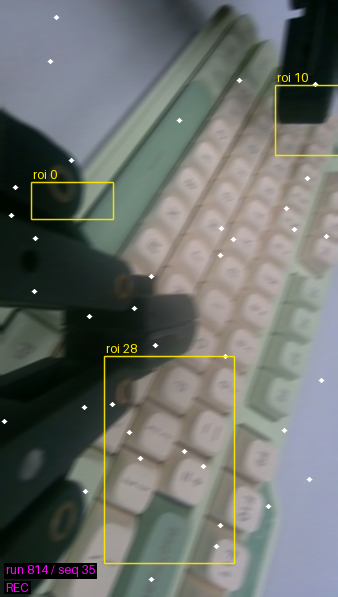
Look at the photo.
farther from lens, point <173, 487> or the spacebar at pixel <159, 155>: the spacebar at pixel <159, 155>
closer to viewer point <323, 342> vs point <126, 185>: point <126, 185>
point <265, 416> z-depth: 0.142 m
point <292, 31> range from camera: 0.129 m
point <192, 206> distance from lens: 0.140 m
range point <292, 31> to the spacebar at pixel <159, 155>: 0.076 m
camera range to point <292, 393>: 0.138 m
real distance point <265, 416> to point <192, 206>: 0.103 m
